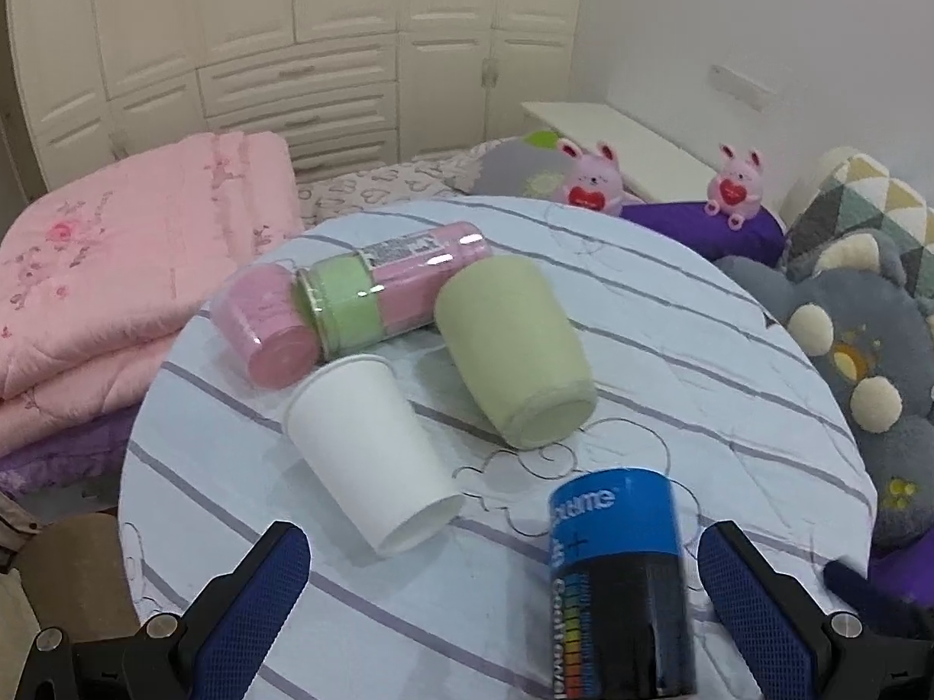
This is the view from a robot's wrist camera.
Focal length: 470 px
If a detector's box slid from the white cup near (351, 423) onto the pale green cup near (517, 351) by mistake, did it slide right or left? right
To slide the white cup near (351, 423) horizontally in the image until it touches the pale green cup near (517, 351), which way does the white cup near (351, 423) move, right or left? right
